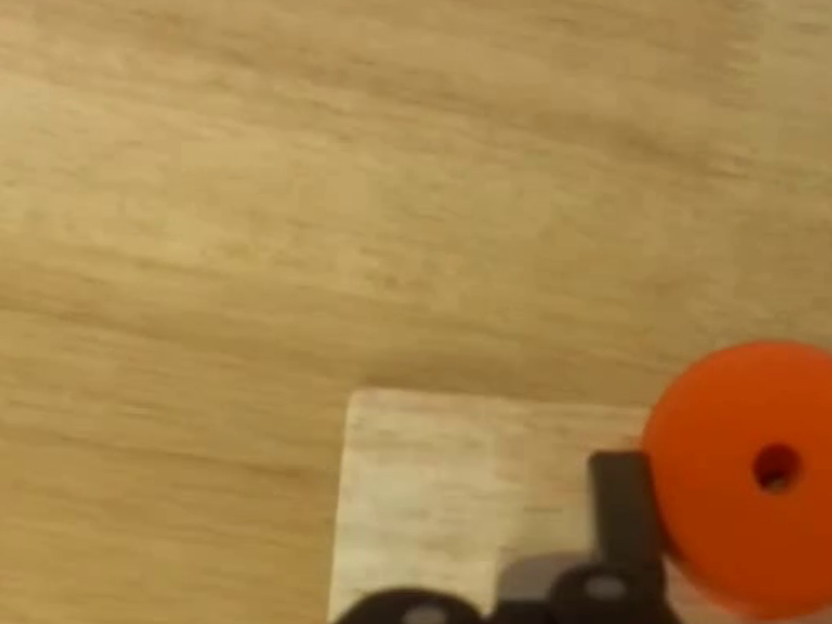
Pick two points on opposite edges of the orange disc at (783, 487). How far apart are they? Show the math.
True span: about 3.7 cm
Edges: (745, 344), (818, 613)
Span in the image = sqrt((818 - 745)^2 + (613 - 344)^2) = 279 px
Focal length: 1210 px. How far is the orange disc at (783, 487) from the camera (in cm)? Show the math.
Depth = focal length * true span / span in the image = 1210 * 3.7 / 279 = 16.0 cm
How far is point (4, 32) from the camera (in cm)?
20.5
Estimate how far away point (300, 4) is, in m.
0.210
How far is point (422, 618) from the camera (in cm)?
11.7
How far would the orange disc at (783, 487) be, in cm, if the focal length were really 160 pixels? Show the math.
Depth = focal length * true span / span in the image = 160 * 3.7 / 279 = 2.1 cm
